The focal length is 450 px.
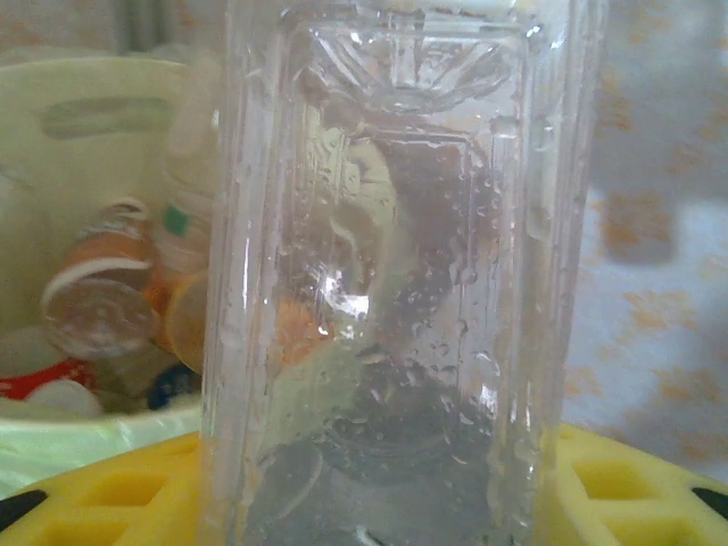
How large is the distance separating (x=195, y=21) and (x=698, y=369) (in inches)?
21.15

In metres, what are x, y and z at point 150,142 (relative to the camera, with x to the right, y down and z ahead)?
(-0.160, -0.101, 0.342)

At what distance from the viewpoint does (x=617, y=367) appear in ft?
1.412

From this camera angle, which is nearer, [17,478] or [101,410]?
[17,478]

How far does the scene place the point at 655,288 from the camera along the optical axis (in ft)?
1.193

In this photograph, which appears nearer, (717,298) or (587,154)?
(587,154)

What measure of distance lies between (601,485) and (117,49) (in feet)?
1.517

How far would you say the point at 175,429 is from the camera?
0.515 feet

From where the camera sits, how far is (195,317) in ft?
0.810

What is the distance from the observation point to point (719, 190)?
30.2cm

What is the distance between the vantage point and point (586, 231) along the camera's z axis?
0.358 meters

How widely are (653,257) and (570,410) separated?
0.214 m

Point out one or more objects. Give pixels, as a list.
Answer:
- clear plastic bottle [398, 284]

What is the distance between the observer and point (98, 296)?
0.775 ft

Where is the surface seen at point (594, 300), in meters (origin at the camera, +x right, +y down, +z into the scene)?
(0.209, 0.024, 0.395)

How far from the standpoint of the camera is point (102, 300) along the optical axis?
23.8 centimetres

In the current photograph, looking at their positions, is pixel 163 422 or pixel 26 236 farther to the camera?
pixel 26 236

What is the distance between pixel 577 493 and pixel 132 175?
0.374m
